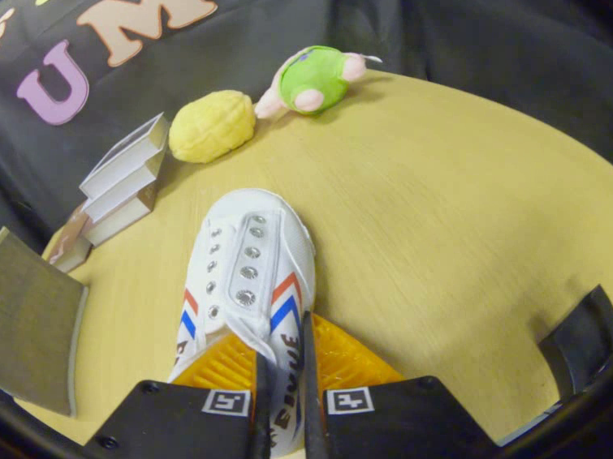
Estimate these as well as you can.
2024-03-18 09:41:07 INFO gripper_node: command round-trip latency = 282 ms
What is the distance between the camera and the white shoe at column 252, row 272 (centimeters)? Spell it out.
Sixteen centimetres.
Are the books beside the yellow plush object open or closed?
Closed and stacked
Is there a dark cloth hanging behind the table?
Yes, a dark cloth hangs behind the table.
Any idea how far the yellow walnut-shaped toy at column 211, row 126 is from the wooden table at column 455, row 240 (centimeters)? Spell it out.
Forty centimetres.
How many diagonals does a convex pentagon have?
A convex pentagon has five diagonals.
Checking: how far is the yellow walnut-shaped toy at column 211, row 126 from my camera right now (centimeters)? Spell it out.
Thirty-nine centimetres.
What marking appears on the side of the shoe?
The side of the shoe bears red and blue chevron stripes.
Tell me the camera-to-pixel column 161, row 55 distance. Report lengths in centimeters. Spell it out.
Fifty-seven centimetres.
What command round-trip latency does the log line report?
The reported command round-trip latency is 282 ms.
